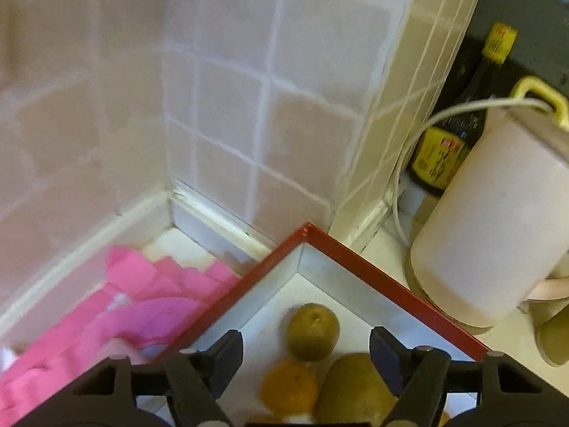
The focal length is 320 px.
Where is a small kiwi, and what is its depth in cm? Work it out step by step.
Location: (312, 331)
Opposite edges: (288, 322), (335, 344)
Apparent size = sqrt((335 - 288)**2 + (344 - 322)**2) = 52 px
Real size ~ 3.9 cm
Distance from the camera = focal length * real size / apparent size = 320 * 3.9 / 52 = 24.0 cm
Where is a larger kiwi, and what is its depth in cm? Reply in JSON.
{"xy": [355, 392], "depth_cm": 19.5}
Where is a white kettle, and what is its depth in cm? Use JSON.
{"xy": [509, 231], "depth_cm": 25.6}
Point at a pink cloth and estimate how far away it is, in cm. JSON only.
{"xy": [123, 301], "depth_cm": 26.5}
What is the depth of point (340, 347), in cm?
26.2
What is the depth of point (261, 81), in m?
0.203
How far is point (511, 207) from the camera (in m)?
0.244
